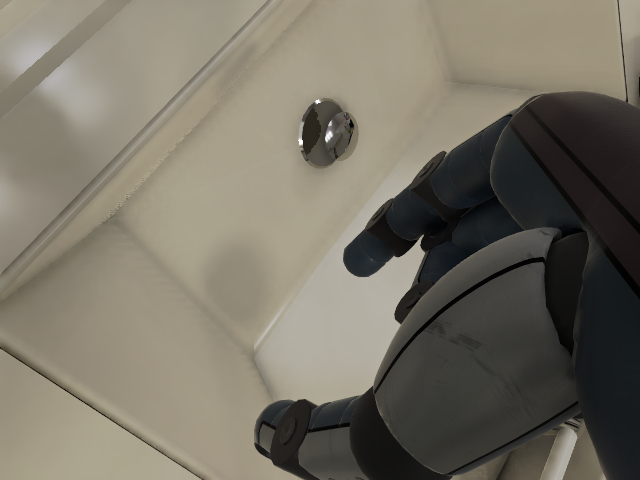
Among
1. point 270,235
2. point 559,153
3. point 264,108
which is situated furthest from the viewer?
point 270,235

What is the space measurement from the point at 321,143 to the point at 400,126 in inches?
4.08

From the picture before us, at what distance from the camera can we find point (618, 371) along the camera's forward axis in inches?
2.38

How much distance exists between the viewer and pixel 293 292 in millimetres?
487

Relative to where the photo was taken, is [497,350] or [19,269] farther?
[19,269]

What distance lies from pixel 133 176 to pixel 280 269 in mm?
209

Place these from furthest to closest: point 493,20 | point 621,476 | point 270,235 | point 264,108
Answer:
point 493,20 > point 270,235 > point 264,108 > point 621,476

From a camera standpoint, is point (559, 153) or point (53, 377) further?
point (53, 377)

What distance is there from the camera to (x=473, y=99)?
22.80 inches

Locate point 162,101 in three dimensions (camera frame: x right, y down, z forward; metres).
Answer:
(-0.059, -0.052, 0.223)

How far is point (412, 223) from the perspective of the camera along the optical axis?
0.507ft

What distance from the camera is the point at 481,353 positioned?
76 millimetres

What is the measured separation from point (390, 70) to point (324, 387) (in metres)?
0.273

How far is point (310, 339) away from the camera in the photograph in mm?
477

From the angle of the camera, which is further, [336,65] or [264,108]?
[336,65]

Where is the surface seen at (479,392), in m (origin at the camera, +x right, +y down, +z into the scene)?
(0.021, 0.020, 0.078)

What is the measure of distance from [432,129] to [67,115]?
41.7cm

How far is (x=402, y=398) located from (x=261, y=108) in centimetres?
35.9

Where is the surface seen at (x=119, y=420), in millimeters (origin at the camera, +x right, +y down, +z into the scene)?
(-82, 74, 242)

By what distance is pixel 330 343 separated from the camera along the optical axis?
18.74 inches

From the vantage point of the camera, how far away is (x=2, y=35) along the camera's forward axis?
17.8 centimetres

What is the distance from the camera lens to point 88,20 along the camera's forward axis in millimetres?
195

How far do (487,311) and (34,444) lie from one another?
200 mm
